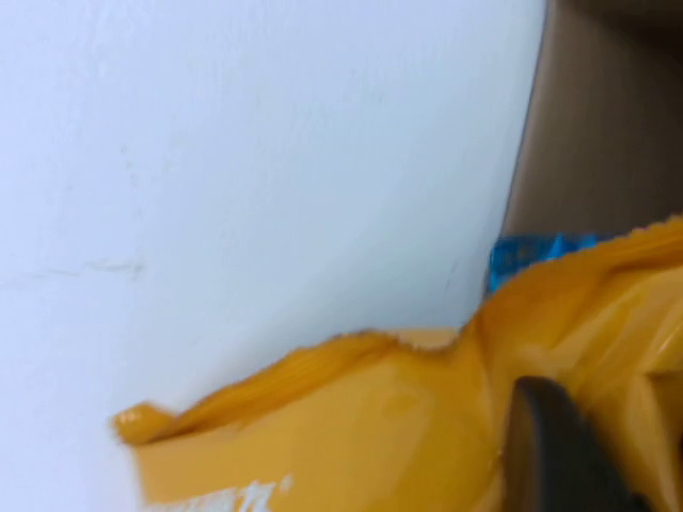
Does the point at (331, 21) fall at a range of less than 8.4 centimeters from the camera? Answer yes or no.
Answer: no
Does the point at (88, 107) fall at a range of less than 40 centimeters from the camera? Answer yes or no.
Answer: yes
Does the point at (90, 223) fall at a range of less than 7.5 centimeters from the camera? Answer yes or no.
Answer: no
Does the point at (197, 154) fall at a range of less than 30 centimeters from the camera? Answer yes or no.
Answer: yes
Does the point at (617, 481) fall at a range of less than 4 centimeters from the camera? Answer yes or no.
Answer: no
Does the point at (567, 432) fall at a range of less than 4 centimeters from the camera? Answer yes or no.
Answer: no
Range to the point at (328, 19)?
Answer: approx. 19 centimeters
